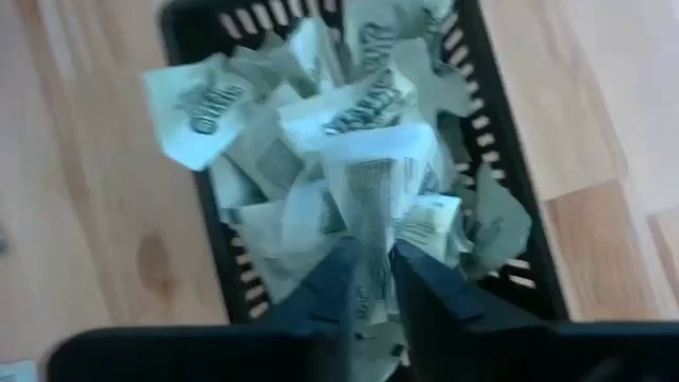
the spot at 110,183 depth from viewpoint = 7.1 inches
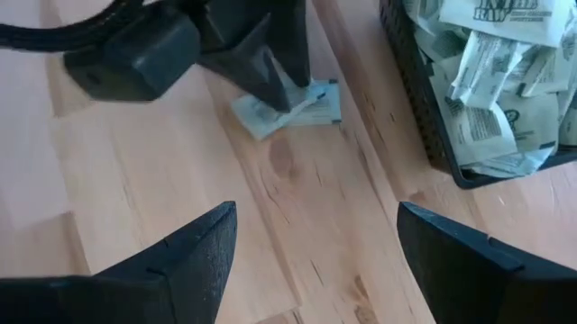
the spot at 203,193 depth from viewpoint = 8.3 inches
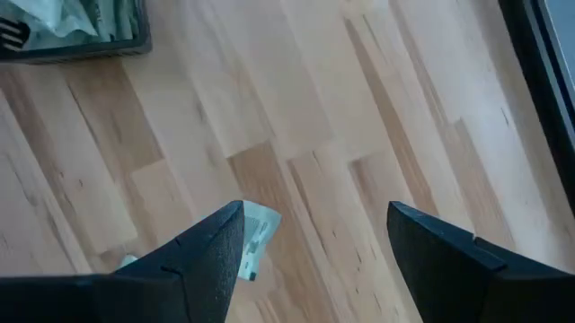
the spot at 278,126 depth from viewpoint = 9.5 inches
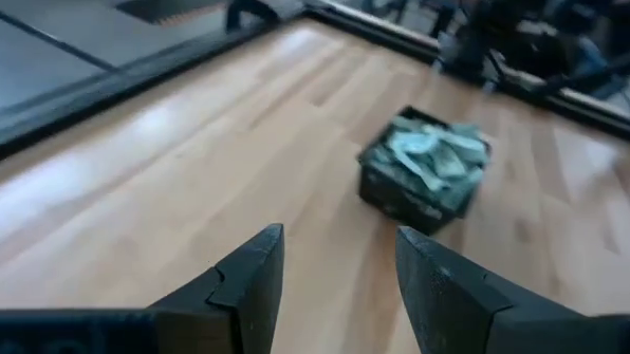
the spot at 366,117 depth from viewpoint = 19.6 inches
